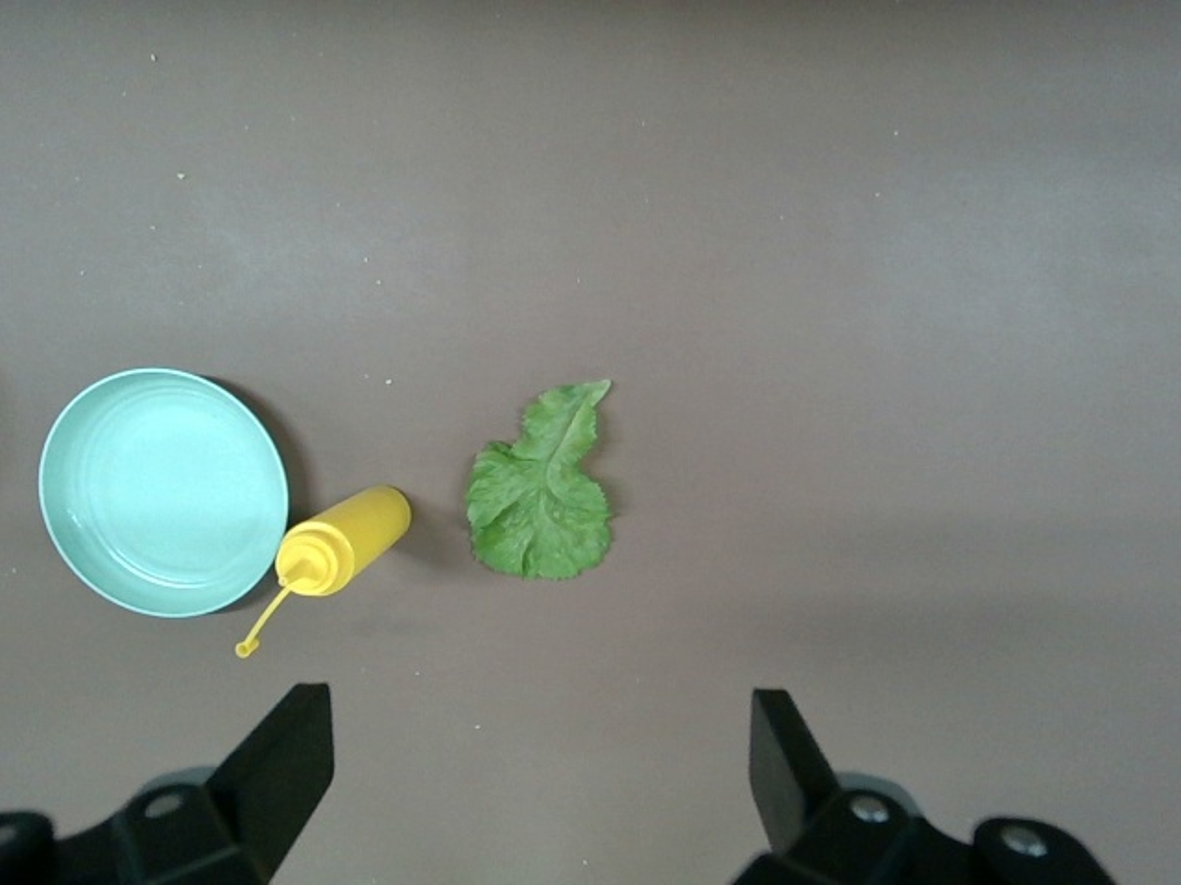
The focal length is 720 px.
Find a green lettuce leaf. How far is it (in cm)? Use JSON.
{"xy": [539, 500], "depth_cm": 55.7}
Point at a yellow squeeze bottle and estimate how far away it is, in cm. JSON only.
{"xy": [342, 542], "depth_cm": 43.7}
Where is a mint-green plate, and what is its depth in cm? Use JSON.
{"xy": [163, 487], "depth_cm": 57.3}
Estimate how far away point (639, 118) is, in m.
0.53
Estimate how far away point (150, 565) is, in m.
0.58
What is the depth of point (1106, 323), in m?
0.54
